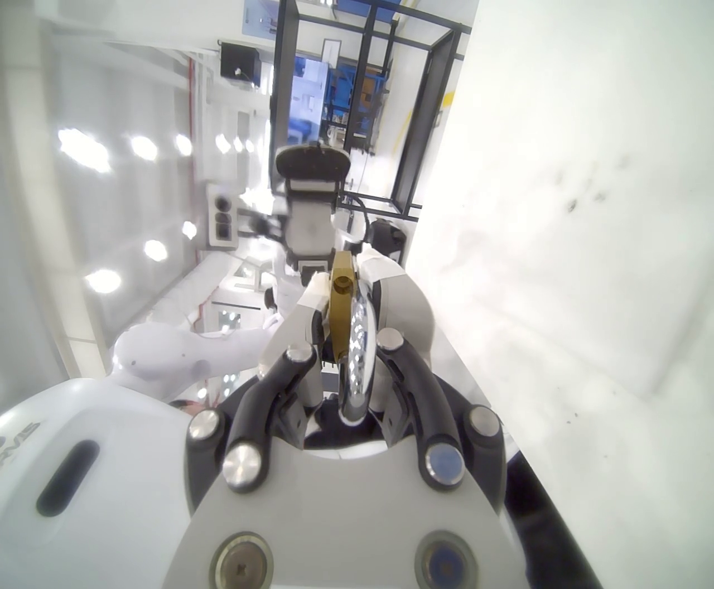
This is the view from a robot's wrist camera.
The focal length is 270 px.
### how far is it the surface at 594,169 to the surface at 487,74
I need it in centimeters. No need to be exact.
About 27 centimeters, straight-line.

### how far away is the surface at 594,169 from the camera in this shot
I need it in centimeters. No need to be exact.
Its depth is about 20 centimeters.

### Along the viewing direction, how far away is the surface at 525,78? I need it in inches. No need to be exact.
The camera is 11 inches from the surface at 525,78.

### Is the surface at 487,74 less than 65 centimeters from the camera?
yes

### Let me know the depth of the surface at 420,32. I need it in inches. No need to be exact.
Roughly 106 inches from the viewpoint.

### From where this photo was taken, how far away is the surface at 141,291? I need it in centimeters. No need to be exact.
The depth is 414 centimeters.

